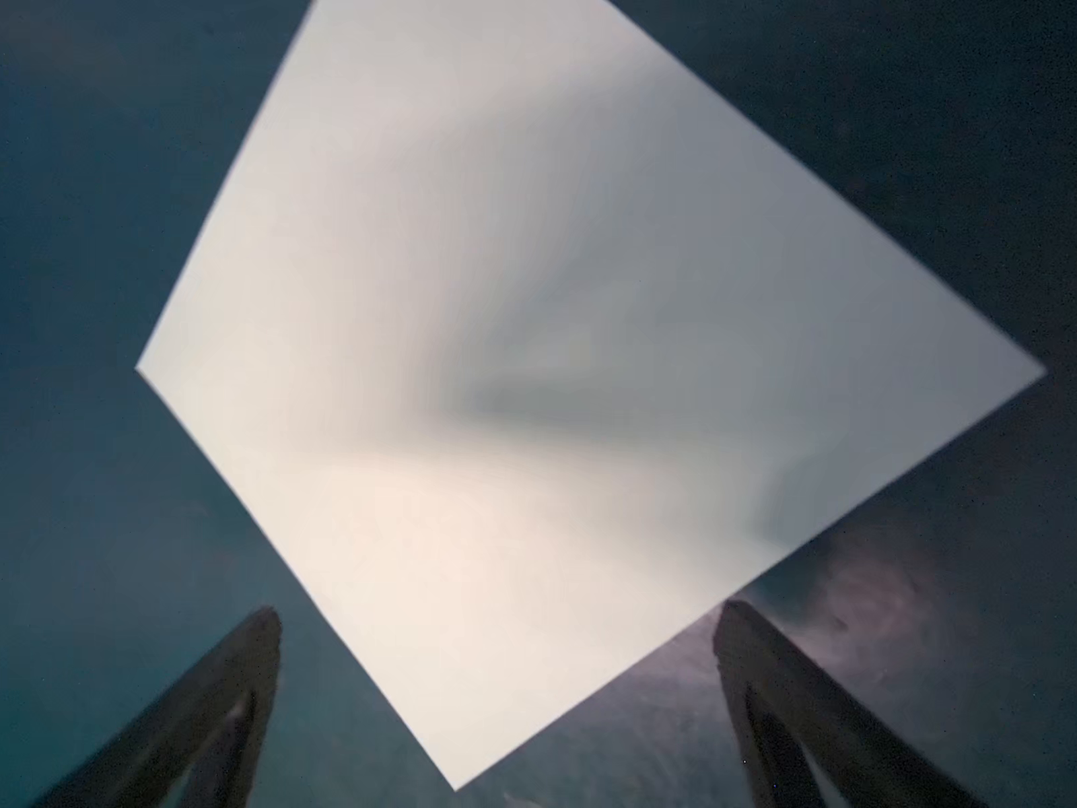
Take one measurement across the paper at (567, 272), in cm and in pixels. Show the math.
Real span ≈ 19.9 cm
Edges: (250, 512), (757, 130)
Span in pixels = √((757 − 250)² + (512 − 130)²) = 635 px
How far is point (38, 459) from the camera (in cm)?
23.0
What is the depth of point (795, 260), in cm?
10.4
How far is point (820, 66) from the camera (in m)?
0.097
